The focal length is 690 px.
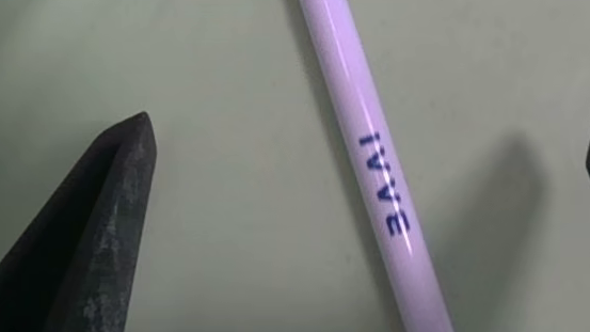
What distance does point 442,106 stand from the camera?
0.467 feet

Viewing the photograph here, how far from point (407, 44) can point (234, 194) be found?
48 millimetres

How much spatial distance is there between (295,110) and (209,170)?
22 mm

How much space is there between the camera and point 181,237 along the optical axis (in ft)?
0.478

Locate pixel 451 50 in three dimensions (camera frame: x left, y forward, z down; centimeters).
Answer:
(-3.3, 14.2, -2.4)

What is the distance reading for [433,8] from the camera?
0.466 ft

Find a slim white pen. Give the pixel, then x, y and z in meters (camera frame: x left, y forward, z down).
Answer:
(373,185), at (-0.016, 0.138, 0.004)

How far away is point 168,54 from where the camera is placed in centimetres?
14.5

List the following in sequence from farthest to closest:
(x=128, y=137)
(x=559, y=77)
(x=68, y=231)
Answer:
(x=559, y=77)
(x=128, y=137)
(x=68, y=231)

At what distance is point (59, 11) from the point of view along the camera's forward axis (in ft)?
0.478

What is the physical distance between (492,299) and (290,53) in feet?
0.218

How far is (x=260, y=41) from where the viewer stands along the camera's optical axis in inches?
5.67

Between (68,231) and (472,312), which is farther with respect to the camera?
(472,312)

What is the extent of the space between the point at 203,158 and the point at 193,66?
0.019 metres

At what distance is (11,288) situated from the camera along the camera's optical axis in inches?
3.35

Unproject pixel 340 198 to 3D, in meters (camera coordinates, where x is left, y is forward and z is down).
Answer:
(-0.010, 0.144, 0.007)

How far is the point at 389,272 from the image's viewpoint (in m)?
0.142

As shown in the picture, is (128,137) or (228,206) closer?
(128,137)
